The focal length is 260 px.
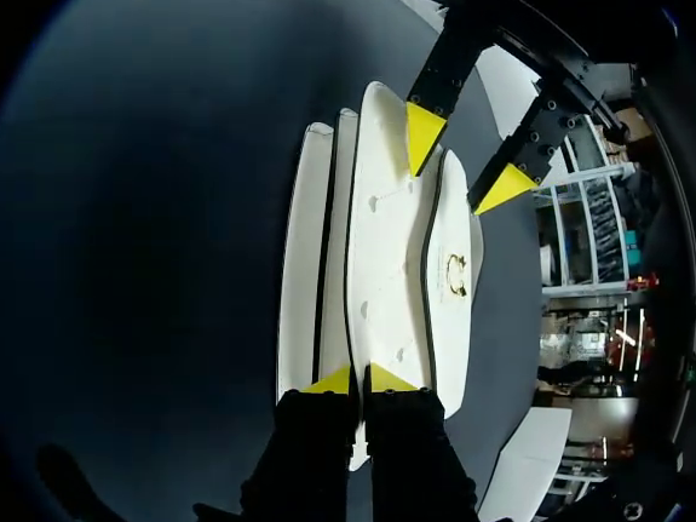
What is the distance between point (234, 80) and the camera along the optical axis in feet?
0.420

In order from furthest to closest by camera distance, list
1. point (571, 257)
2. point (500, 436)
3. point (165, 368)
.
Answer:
point (571, 257)
point (500, 436)
point (165, 368)

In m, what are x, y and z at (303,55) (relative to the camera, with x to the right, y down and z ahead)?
(-0.040, -0.176, 0.164)

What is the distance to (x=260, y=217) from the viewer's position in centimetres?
13.7

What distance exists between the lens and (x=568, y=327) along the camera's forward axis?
86.49 inches

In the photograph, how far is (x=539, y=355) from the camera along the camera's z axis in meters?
0.569

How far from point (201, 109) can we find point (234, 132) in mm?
28

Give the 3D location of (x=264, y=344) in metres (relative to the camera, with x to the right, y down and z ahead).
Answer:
(-0.046, 0.045, 0.130)

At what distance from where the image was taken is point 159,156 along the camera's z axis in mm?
101

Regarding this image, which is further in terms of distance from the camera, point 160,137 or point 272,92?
point 272,92

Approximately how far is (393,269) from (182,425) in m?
0.138

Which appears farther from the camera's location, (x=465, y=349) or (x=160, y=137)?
(x=465, y=349)

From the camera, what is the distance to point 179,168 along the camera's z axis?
0.357 feet

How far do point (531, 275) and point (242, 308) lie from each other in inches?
25.22

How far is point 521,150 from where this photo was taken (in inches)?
3.93

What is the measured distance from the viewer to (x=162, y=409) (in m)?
0.088

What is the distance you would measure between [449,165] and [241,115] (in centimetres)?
13.7

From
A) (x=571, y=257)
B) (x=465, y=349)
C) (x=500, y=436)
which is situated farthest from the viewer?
(x=571, y=257)

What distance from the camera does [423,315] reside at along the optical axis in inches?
5.10

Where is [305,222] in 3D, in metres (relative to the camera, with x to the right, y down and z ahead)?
(-0.025, -0.023, 0.149)

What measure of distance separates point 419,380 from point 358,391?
4.7 centimetres

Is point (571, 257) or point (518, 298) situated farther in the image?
point (571, 257)

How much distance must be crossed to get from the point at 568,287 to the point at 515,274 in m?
2.061
